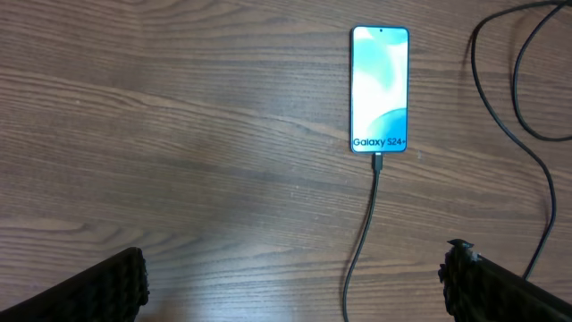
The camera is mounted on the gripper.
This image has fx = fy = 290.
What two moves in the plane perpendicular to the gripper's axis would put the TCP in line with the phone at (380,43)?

11.7 cm right, 4.6 cm up.

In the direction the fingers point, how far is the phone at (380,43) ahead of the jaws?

Around 31.8 cm.

